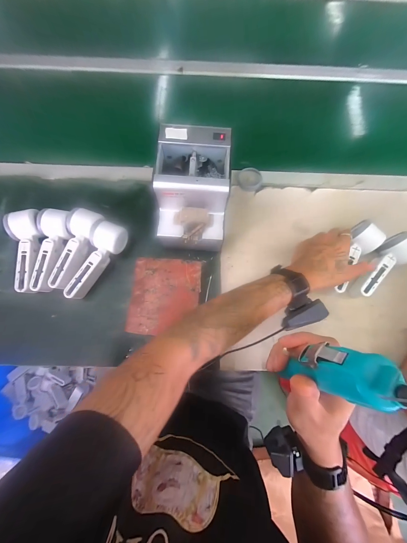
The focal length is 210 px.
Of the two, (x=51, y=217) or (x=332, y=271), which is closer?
(x=332, y=271)

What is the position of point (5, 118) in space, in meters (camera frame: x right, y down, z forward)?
(-0.841, -0.648, 0.896)

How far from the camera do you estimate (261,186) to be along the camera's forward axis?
487 mm

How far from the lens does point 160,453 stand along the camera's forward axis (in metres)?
0.264

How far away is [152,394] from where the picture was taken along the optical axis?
8.44 inches

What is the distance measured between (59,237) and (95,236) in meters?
0.077

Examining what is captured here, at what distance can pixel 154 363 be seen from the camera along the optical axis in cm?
23.5

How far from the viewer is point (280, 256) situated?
1.521 feet

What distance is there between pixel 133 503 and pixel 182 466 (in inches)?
2.53

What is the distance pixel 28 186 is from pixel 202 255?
39.8 cm

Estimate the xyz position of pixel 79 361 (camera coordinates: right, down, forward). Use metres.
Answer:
(-0.309, 0.224, 0.524)

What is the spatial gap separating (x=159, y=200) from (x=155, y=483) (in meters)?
0.372

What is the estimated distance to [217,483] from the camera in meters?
0.250

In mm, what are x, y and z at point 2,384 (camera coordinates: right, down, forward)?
(-744, 420, 783)

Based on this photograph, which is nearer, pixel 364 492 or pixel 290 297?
pixel 290 297

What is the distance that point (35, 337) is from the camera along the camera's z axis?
0.462 meters

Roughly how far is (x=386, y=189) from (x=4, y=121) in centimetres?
140.0

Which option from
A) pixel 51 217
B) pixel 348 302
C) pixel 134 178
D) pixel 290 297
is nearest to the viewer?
pixel 290 297

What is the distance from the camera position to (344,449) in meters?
0.260

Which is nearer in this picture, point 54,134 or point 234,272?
point 234,272

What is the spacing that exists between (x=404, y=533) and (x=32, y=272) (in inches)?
64.67

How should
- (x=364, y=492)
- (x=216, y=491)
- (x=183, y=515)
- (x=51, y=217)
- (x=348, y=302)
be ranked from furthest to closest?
(x=364, y=492), (x=348, y=302), (x=51, y=217), (x=216, y=491), (x=183, y=515)

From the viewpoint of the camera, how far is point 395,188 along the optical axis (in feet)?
1.590
